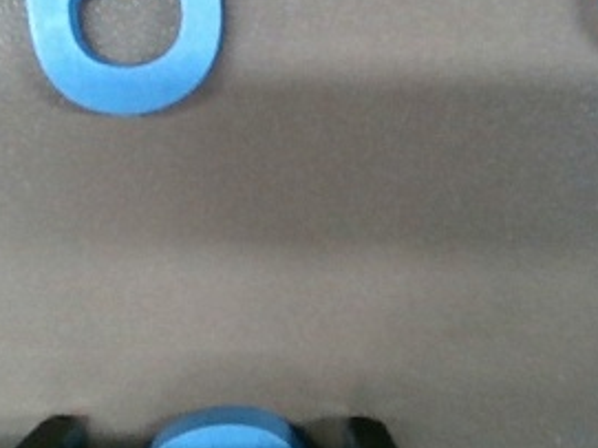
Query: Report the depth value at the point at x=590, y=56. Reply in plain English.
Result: Approximately 14.7 cm.
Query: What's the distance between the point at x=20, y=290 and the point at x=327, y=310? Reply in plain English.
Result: Close to 5.3 cm.
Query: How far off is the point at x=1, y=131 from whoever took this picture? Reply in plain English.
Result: Approximately 14.3 cm.
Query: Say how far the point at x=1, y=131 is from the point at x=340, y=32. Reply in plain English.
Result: About 6.0 cm apart.
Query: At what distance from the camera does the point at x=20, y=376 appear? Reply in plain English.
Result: 15.0 cm.
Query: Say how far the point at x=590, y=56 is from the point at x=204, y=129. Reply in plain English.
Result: Estimated: 6.8 cm.
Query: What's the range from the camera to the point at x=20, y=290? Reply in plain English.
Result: I'd say 14.8 cm.
